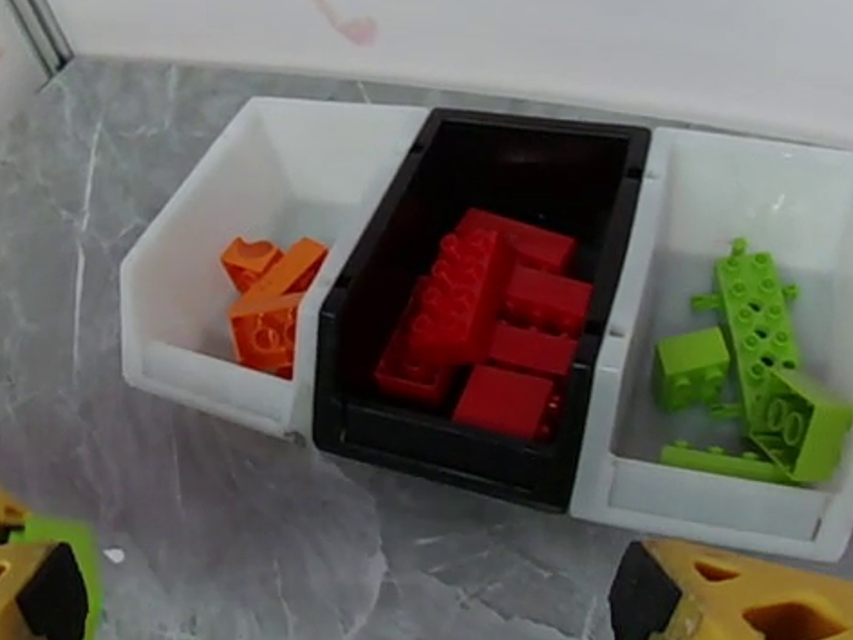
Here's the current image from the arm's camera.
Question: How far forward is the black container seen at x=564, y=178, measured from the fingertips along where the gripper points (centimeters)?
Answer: About 29.1 centimeters.

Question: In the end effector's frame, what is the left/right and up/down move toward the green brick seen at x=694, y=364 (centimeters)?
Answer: The gripper should go 15.3 centimeters right and 11.3 centimeters down.

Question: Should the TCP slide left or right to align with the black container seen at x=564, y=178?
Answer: For the black container seen at x=564, y=178, it's right.

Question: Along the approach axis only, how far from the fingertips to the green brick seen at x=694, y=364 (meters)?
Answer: Estimated 0.179 meters.

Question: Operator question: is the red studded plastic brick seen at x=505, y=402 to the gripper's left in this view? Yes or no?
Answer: No

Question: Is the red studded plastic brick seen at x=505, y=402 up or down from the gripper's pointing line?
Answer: Move the gripper down.

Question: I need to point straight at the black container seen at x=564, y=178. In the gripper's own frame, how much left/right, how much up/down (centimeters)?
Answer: You'd move 11.5 centimeters right and 7.6 centimeters down.

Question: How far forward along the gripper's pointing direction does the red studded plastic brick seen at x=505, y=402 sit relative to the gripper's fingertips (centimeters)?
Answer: Looks like 18.7 centimeters.

